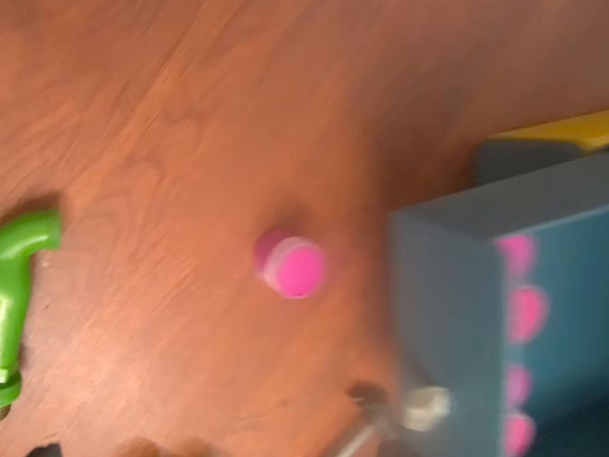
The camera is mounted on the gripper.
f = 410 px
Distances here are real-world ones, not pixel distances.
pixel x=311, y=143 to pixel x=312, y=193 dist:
3 cm
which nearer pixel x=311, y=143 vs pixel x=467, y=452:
Pixel x=467, y=452
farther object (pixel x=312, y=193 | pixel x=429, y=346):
Pixel x=312, y=193
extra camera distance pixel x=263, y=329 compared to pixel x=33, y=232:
10 cm
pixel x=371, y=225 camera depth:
31 cm
